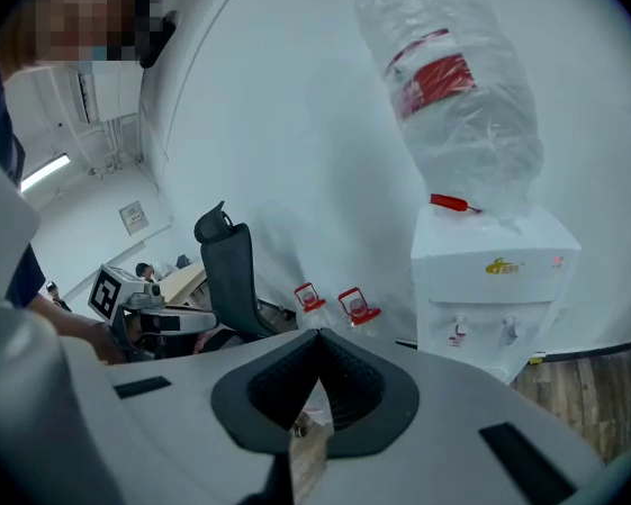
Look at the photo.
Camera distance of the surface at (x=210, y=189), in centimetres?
About 118 cm.
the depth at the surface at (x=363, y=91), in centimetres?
About 37 cm.
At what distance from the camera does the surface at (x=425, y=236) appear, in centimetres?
About 29 cm.
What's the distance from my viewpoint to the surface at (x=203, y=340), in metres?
About 0.22 m.
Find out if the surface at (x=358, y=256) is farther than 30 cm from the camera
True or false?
True.
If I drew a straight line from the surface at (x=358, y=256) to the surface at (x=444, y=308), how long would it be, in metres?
About 0.44 m.
